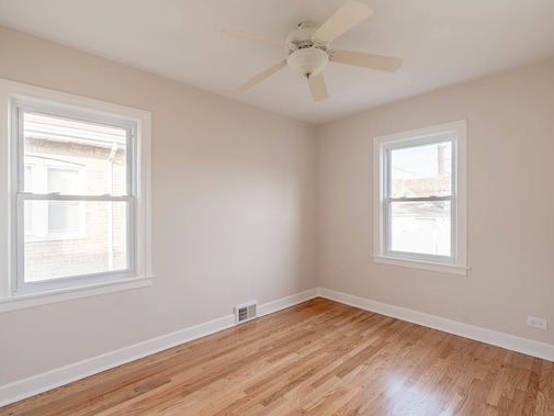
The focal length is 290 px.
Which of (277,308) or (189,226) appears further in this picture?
(277,308)

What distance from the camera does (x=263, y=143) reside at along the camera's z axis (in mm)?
3767

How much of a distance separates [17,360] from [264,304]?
233 centimetres

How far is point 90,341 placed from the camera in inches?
96.0

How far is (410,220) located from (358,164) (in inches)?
39.5

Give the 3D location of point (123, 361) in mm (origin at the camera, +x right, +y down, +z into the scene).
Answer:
(-1325, 1336, 2578)

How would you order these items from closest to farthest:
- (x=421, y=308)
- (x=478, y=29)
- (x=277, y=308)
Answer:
(x=478, y=29) → (x=421, y=308) → (x=277, y=308)

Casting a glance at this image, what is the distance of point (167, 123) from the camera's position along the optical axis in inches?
115

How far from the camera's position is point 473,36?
6.98 feet

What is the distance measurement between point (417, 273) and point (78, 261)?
3.39m

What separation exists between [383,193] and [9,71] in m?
3.67

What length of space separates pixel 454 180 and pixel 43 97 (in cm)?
377

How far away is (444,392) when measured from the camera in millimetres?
2052

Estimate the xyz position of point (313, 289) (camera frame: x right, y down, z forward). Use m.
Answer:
(0.56, 1.23, 4.38)

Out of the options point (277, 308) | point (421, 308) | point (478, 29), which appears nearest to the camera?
point (478, 29)

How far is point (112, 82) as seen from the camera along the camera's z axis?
2591 mm

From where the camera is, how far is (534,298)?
8.29ft

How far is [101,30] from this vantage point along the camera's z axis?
2.16m

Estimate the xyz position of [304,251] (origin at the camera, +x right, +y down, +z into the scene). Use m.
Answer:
(0.42, 0.65, 4.30)

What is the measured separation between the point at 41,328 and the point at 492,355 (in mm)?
3719

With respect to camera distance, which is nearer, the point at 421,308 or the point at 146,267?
the point at 146,267

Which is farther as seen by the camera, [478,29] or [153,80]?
[153,80]

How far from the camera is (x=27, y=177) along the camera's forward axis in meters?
2.27
